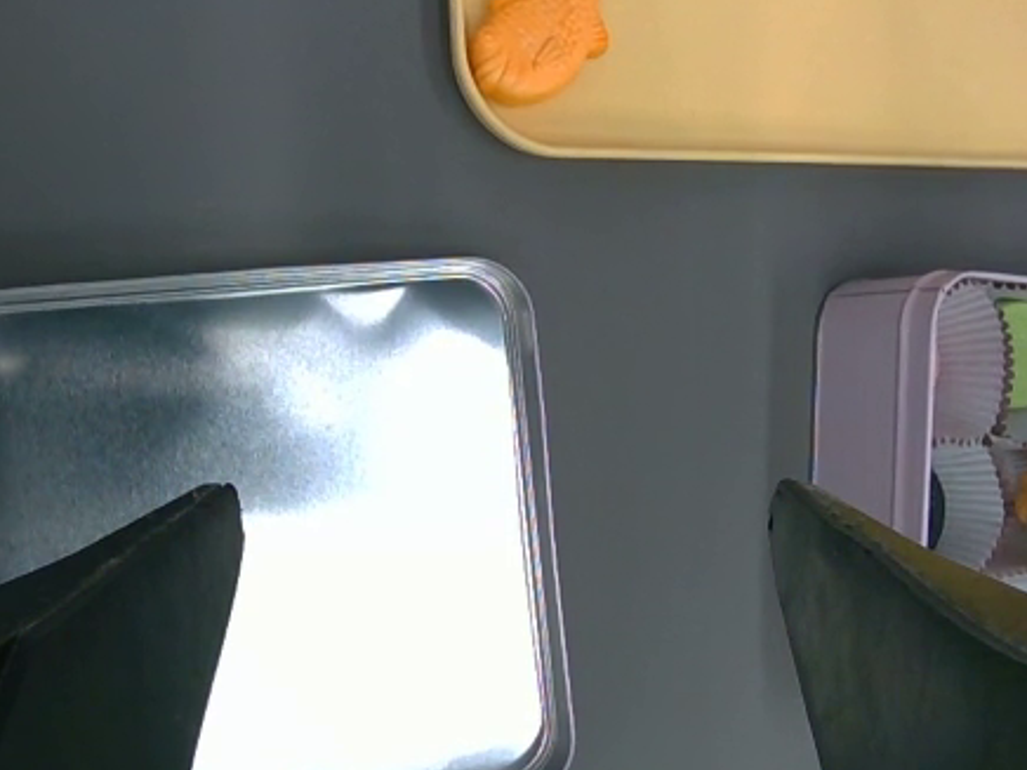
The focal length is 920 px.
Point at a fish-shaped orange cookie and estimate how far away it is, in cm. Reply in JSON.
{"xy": [540, 34], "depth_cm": 29.4}
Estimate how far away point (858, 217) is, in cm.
36.7
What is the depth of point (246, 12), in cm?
27.8
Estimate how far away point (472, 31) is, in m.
0.300
